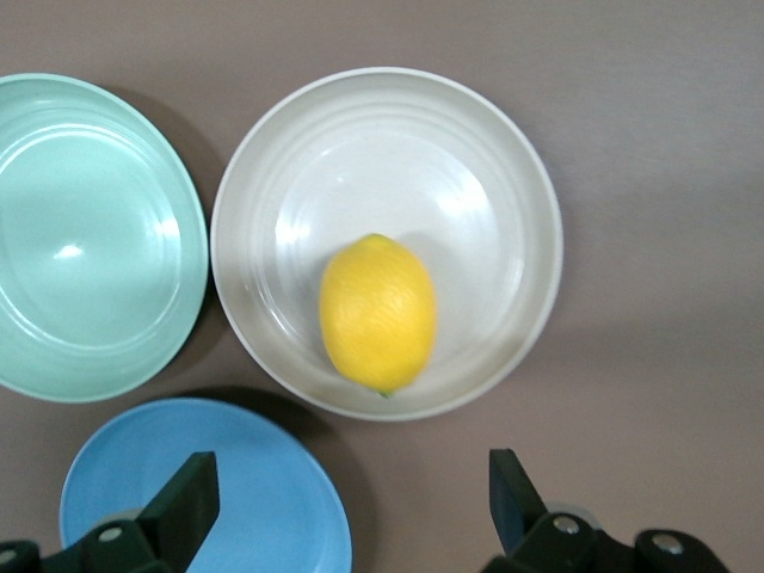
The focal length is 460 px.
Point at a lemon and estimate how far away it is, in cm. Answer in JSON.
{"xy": [379, 312], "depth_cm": 21.7}
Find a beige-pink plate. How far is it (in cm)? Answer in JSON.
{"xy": [490, 203], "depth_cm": 25.9}
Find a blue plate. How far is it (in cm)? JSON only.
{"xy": [244, 515], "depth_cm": 29.4}
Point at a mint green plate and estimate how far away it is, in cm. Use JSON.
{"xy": [90, 239], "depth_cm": 29.2}
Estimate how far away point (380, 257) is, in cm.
22.5
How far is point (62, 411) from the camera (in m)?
0.322
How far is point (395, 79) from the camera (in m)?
0.240
